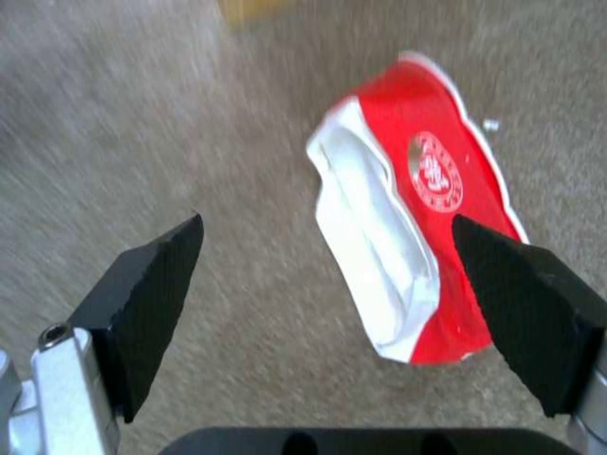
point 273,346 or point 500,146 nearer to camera That would be point 273,346.
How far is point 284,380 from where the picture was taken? I'd estimate 181mm.
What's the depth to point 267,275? Looks like 194mm.
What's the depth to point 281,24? Depth: 236mm.
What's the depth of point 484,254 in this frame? Approximately 105mm.
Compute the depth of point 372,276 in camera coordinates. 186mm, roughly.
